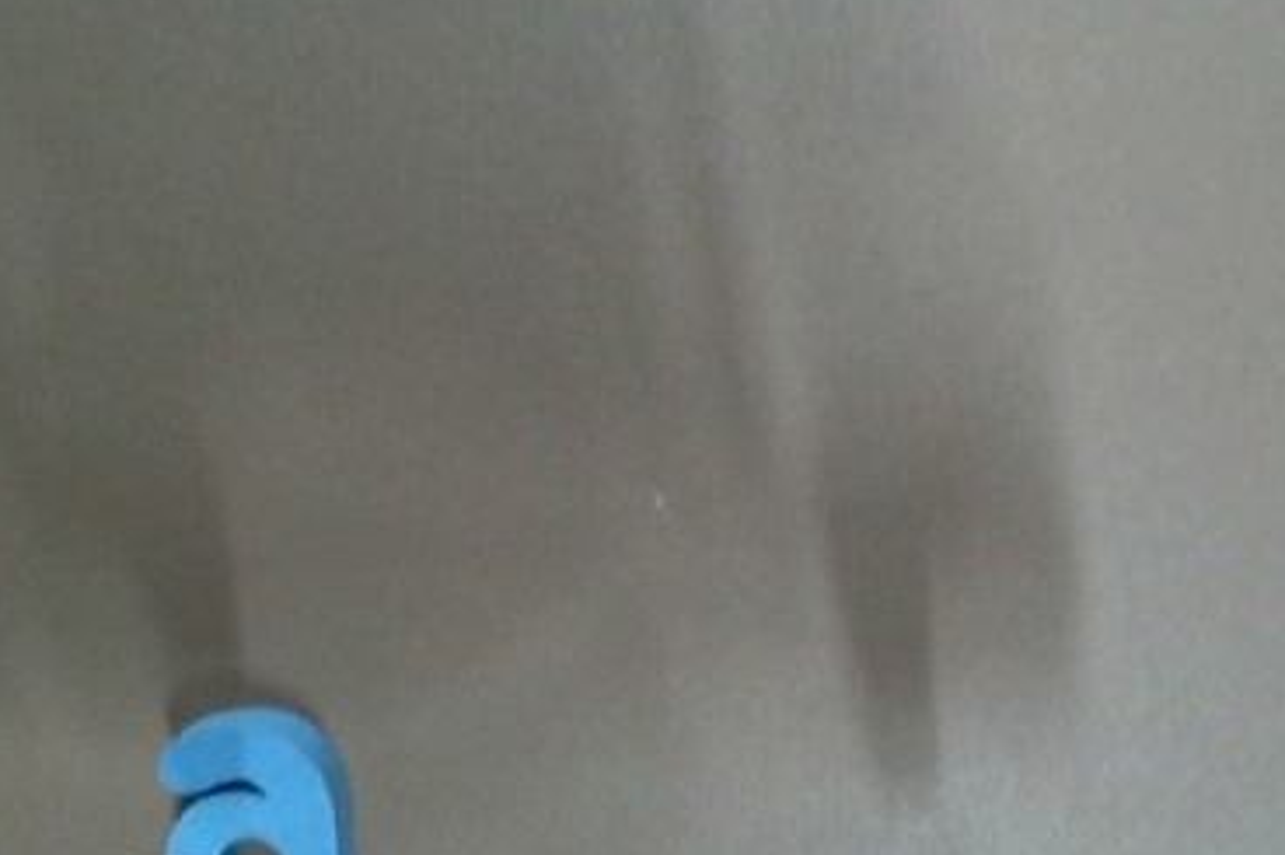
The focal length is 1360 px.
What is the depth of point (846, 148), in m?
0.175
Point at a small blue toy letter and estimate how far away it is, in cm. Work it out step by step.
Location: (260, 783)
Edge pixels: (167, 843), (352, 829)
Apparent size = sqrt((352 - 167)^2 + (843 - 829)^2) = 186 px
Physical size ≈ 2.5 cm
Distance from the camera = focal length * physical size / apparent size = 1360 * 2.5 / 186 = 18.3 cm
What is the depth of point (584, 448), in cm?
18.0
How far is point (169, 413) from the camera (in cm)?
18.1
